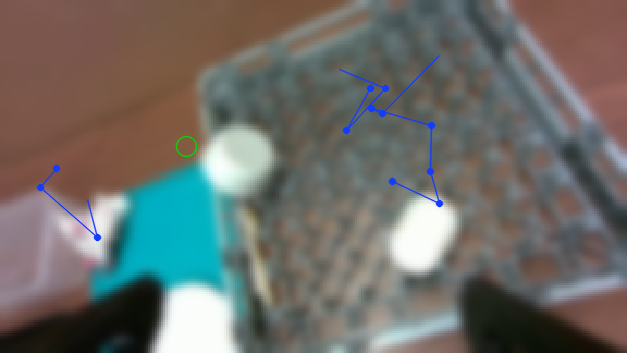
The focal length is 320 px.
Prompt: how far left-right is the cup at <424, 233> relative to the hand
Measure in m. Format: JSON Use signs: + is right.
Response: {"right_m": 0.12}

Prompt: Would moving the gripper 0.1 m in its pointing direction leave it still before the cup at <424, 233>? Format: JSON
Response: {"value": true}

